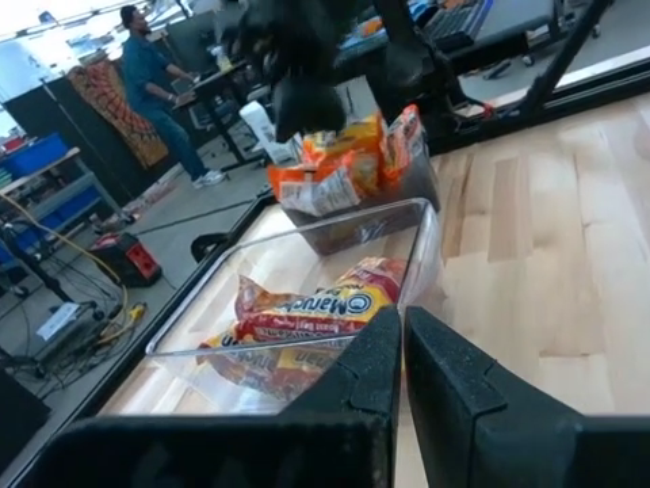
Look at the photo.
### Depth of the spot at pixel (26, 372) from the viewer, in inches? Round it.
The camera is 116in from the spot at pixel (26, 372).

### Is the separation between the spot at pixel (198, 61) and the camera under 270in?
Yes

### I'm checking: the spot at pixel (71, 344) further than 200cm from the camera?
Yes

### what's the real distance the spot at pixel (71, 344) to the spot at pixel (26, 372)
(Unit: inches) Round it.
11in

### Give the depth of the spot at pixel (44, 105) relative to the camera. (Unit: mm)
I'd estimate 4842mm.

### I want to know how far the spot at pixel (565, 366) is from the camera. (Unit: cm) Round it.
Close to 29cm.

